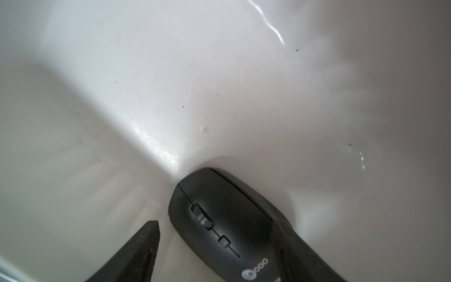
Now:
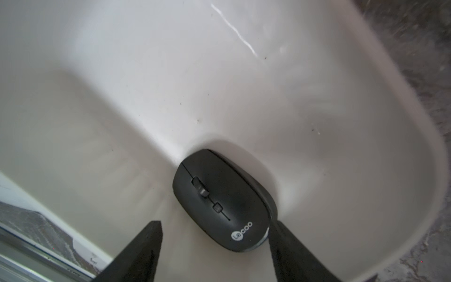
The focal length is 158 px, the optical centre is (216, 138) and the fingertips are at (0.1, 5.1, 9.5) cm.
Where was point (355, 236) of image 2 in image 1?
out of view
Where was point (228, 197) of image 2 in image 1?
[238, 230]
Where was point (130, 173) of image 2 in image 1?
[120, 190]
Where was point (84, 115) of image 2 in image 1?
[61, 119]
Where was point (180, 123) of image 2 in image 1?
[180, 131]
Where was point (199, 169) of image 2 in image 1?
[200, 194]
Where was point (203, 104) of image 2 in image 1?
[211, 109]
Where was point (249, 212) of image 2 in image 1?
[263, 247]
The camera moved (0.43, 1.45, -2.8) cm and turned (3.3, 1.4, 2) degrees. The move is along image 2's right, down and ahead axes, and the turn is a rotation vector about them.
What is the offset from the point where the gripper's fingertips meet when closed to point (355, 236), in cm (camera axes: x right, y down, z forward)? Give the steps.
Match in image 1: out of view, so can't triangulate
Estimated depth ≈ 10.1 cm
Right of the camera ≈ 8.9 cm
Down from the camera ≈ 5.9 cm
Offset = (right, down, depth) - fingertips = (8.9, 5.9, 10.1) - (0.1, 5.1, 9.5) = (8.8, 0.8, 0.6) cm
Between the fingers? no
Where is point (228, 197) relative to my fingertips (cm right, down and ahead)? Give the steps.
Match in image 1: (238, 230)
Lens distortion: small
Without the rotation = (238, 230) rotated by (-3.3, -1.4, -2) degrees = (238, 241)
Shift in y = 241 - 197 = 44 px
Pixels from centre = 241 - 138 = 103 px
Depth = (focal length · move down - pixels from centre · move ahead) / shift = (158 · 1.45 - 103 · (-2.8)) / 44 = (229.1 - (-288.4)) / 44 = 517.5 / 44 = 11.8 cm
Right of the camera ≈ 0.9 cm
Down from the camera ≈ 4.1 cm
Offset = (right, down, depth) - fingertips = (0.9, 4.1, 11.8) - (0.1, 5.1, 9.5) = (0.8, -1.0, 2.3) cm
Between the fingers? no
